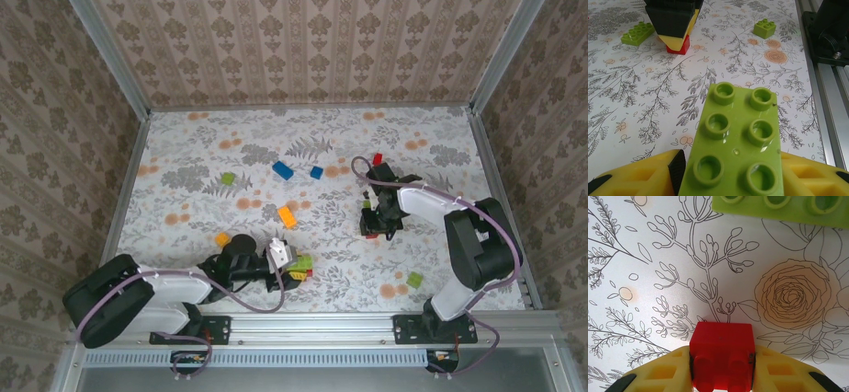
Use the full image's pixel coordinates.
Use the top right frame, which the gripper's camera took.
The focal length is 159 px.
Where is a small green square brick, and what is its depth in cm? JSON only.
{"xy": [764, 28], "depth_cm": 30.0}
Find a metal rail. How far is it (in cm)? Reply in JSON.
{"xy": [828, 102], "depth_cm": 21.2}
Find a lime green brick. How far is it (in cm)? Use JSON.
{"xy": [737, 143], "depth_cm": 6.2}
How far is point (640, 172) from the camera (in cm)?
7.1
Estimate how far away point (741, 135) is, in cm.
6.4
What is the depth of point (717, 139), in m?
0.063
